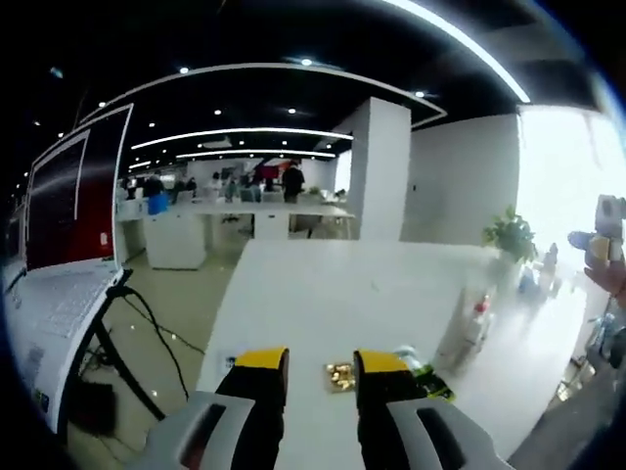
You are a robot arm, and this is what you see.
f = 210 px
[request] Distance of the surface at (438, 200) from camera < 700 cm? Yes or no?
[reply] Yes
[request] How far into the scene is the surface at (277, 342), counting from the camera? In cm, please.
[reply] 37.5
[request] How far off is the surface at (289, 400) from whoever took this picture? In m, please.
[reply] 0.249
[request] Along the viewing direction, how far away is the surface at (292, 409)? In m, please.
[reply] 0.234
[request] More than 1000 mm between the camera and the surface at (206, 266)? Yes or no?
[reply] Yes
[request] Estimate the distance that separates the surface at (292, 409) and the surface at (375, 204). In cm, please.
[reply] 273.9
